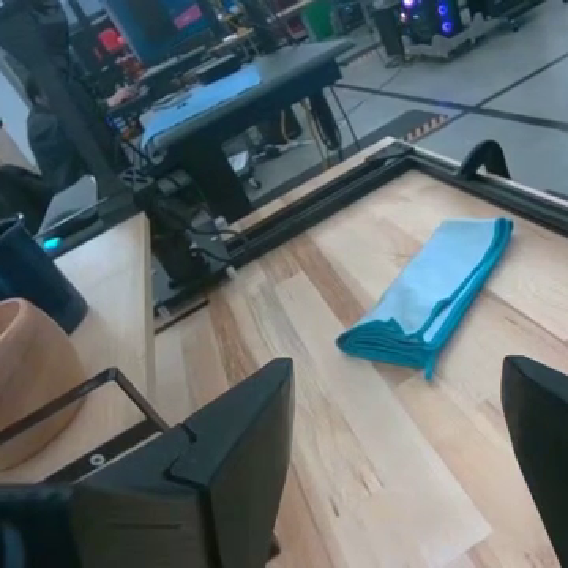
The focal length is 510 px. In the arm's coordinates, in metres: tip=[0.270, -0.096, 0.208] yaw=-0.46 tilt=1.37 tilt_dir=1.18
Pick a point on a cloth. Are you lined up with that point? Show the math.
Cloth: pixel (401, 333)
Going straight down, the gripper lands: below the image
Gap right in the image ≈ -0.036 m
Gap up in the image ≈ 0.270 m
Image right, in the arm's axes = (cos(yaw), sin(yaw)) = (cos(-0.46), sin(-0.46)) = (0.896, -0.444)
Image up, in the arm's axes = (-sin(yaw), cos(yaw)) = (0.444, 0.896)
Move = gap right * image right + gap up * image up = -0.036 * (0.896, -0.444) + 0.270 * (0.444, 0.896) = (0.088, 0.258) m
Target = tip + move = (0.270, -0.096) + (0.088, 0.258) = (0.358, 0.162) m
Distance to move = sqrt(0.088^2 + 0.258^2) = 0.273 m
Lined up (within 0.02 m)? 0.273 >= 0.02, so no
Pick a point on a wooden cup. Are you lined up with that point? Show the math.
Wooden cup: pixel (2, 363)
Going straight down, the gripper lands: below the image
Gap right in the image ≈ -0.217 m
Gap up in the image ≈ 0.120 m
Image right, in the arm's axes = (cos(yaw), sin(yaw)) = (cos(-0.46), sin(-0.46)) = (0.896, -0.444)
Image up, in the arm's axes = (-sin(yaw), cos(yaw)) = (0.444, 0.896)
Move = gap right * image right + gap up * image up = -0.217 * (0.896, -0.444) + 0.120 * (0.444, 0.896) = (-0.141, 0.204) m
Target = tip + move = (0.270, -0.096) + (-0.141, 0.204) = (0.129, 0.108) m
Distance to move = sqrt((-0.141)^2 + 0.204^2) = 0.248 m
Lined up (within 0.02 m)? 0.248 >= 0.02, so no
